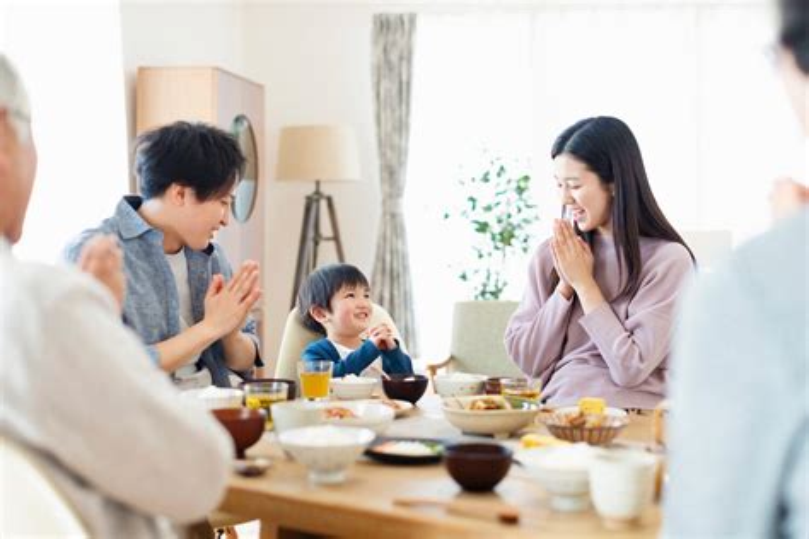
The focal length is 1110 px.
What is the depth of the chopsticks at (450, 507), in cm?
146.6
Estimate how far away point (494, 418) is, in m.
1.978
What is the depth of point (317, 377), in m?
2.277
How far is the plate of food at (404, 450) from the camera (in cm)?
178.3
